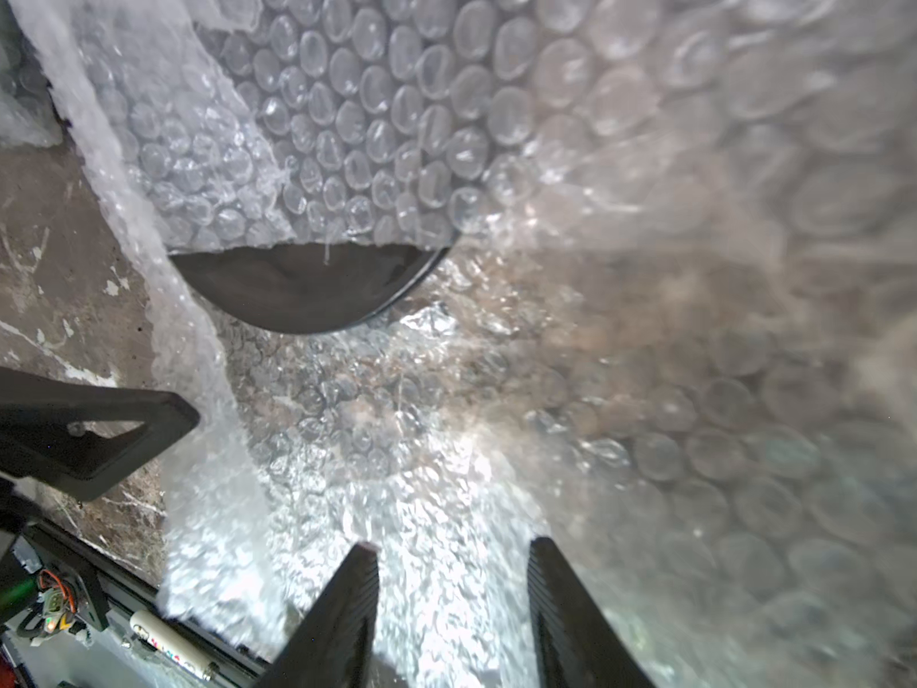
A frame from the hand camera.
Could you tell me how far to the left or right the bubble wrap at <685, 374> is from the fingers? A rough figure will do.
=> right 6 cm
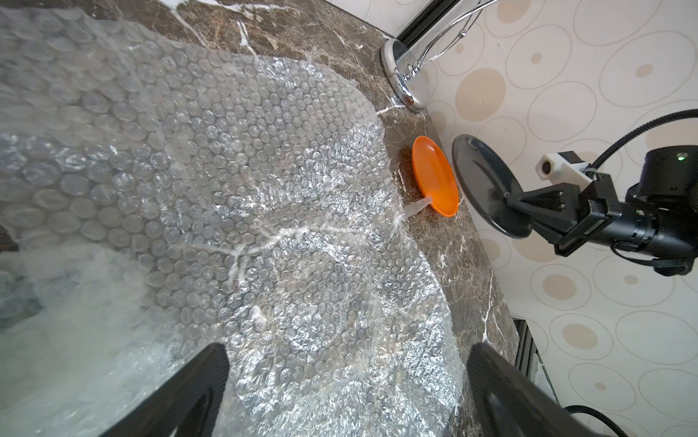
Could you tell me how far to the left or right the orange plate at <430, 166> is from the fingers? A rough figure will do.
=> right 16 cm
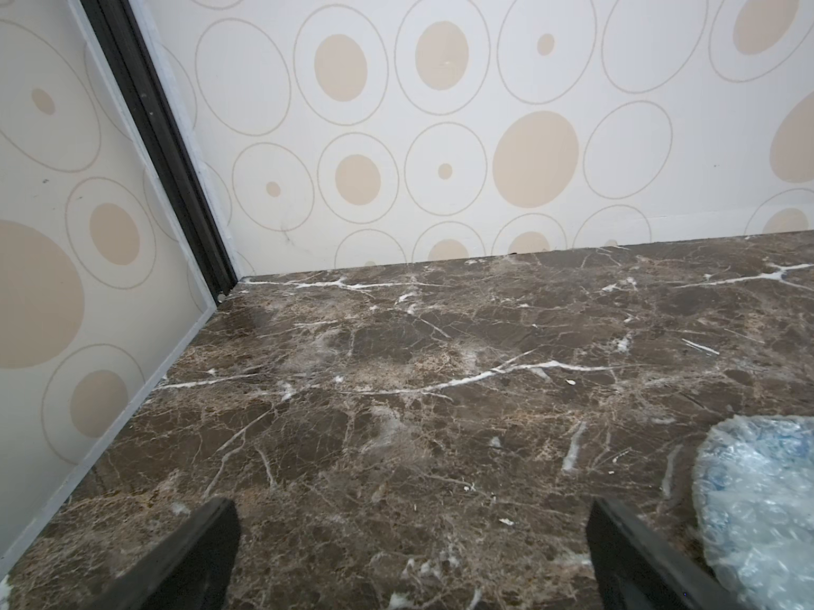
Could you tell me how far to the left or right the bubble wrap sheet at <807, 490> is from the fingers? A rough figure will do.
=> right 19 cm
